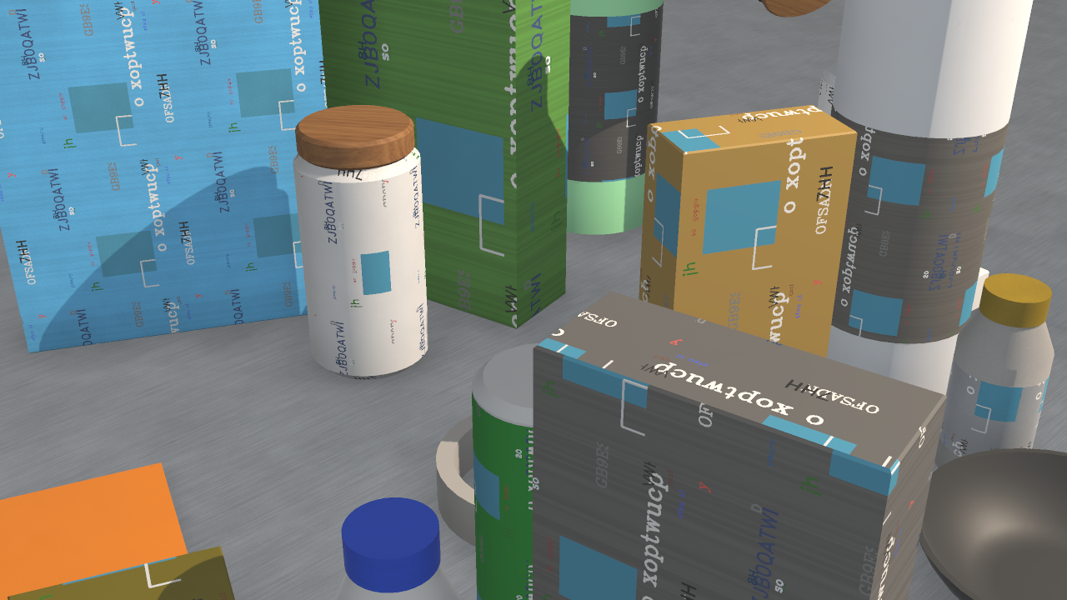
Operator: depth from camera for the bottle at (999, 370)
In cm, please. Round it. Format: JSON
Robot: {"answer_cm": 56}
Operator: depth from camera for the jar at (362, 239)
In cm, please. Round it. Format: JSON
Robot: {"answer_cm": 63}
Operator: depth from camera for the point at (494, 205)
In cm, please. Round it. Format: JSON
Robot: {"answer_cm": 70}
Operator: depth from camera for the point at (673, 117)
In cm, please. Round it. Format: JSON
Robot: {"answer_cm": 107}
